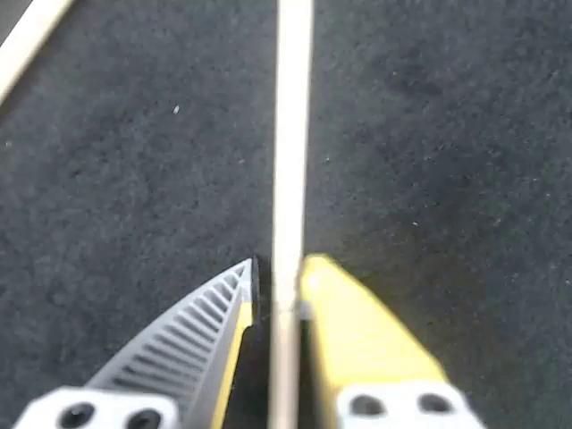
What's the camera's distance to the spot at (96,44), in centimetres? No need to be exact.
~10 cm.
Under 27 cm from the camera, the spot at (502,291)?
Yes.
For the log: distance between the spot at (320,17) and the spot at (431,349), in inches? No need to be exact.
~4 in.
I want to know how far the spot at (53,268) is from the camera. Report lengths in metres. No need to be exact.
~0.11 m.
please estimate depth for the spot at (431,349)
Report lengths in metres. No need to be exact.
~0.13 m.
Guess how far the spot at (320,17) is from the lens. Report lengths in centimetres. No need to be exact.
~11 cm.
